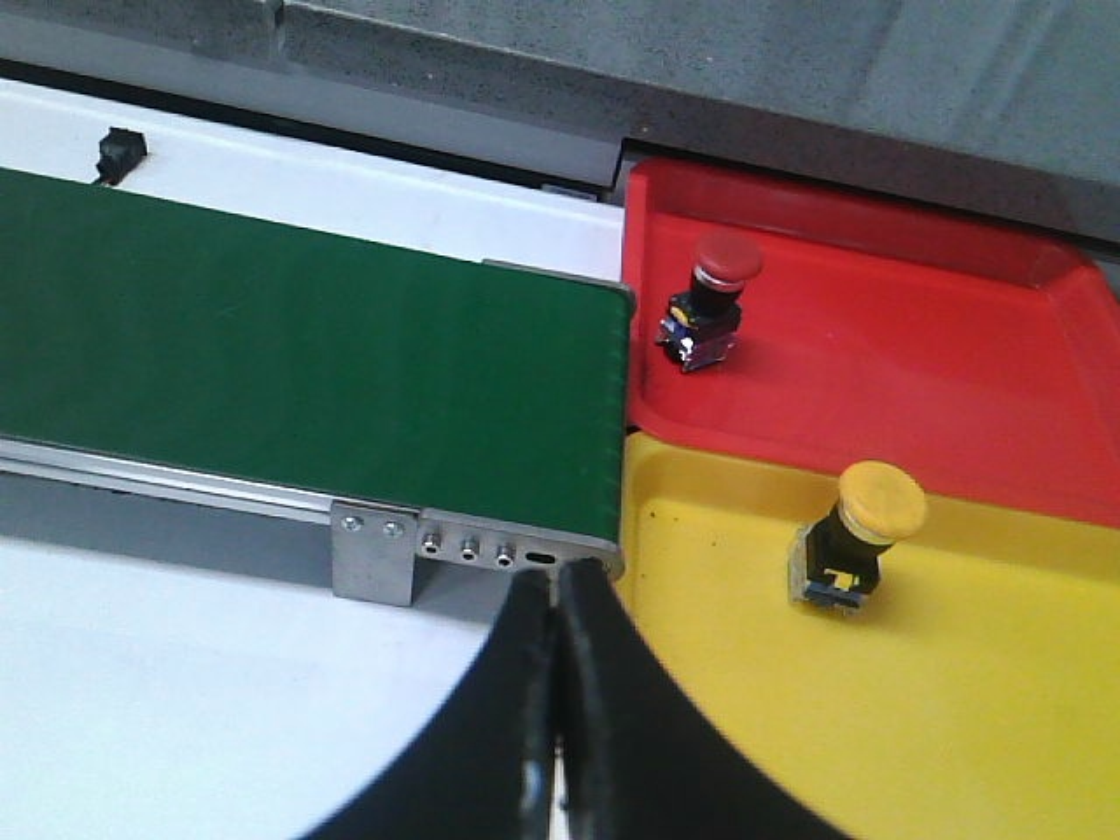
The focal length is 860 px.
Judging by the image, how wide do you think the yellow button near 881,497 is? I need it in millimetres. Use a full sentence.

The real-world width of the yellow button near 881,497 is close to 35 mm.

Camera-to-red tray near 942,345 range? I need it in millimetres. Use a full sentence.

As far as I can tell, the red tray near 942,345 is 551 mm from the camera.

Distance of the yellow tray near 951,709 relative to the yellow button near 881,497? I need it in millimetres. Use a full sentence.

Taking depth into account, the yellow button near 881,497 and the yellow tray near 951,709 are 106 mm apart.

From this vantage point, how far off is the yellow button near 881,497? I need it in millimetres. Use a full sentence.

The yellow button near 881,497 lies at roughly 359 mm from the camera.

